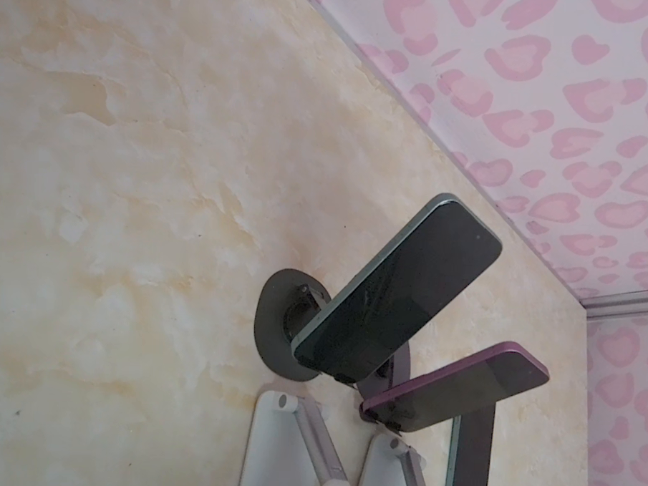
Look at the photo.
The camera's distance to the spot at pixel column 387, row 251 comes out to 0.291 meters.
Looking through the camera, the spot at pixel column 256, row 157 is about 0.398 meters away.
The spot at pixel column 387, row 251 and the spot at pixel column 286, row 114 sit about 0.191 meters from each other.
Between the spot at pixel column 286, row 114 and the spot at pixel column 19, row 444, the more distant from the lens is the spot at pixel column 286, row 114.
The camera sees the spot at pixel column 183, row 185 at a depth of 0.348 meters.
